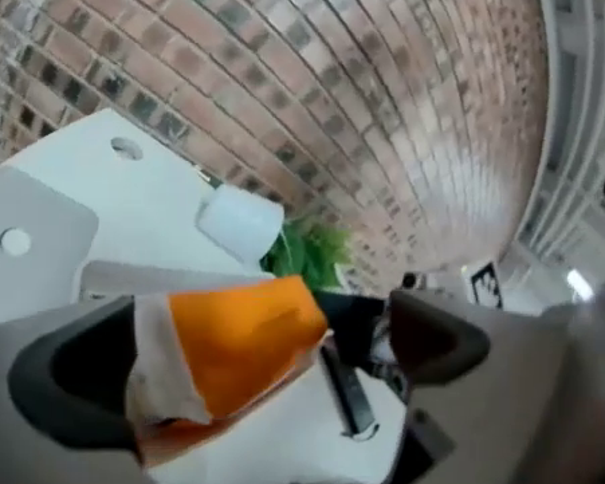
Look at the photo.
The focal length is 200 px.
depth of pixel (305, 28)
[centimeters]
About 25.0 cm
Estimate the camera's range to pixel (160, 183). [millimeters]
About 259 mm
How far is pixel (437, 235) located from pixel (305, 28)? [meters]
About 0.977 m
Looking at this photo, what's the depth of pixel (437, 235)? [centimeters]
About 91.6 cm
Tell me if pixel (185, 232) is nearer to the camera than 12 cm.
No
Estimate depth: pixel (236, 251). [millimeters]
About 315 mm
